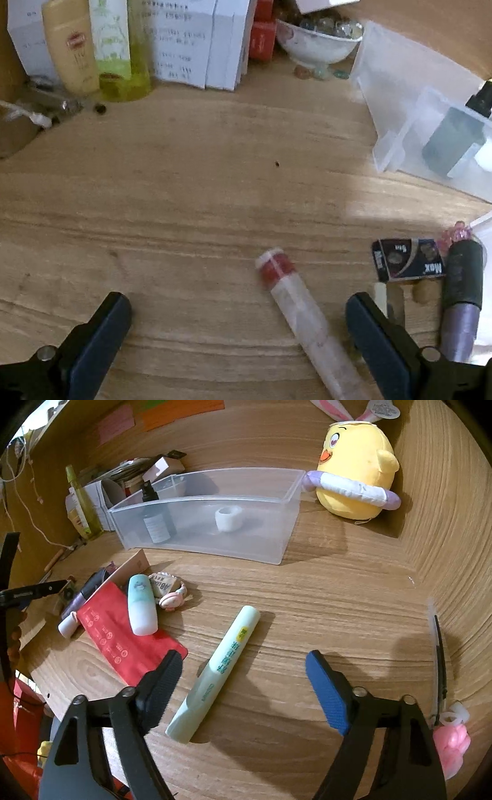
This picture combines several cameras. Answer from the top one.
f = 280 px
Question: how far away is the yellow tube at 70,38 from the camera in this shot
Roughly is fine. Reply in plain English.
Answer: The depth at the yellow tube at 70,38 is 16 centimetres.

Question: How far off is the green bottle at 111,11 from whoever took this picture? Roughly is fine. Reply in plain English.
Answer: From the lens, the green bottle at 111,11 is about 15 centimetres away.

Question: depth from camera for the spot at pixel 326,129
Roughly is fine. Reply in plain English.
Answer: The z-distance from the camera to the spot at pixel 326,129 is 22 centimetres.

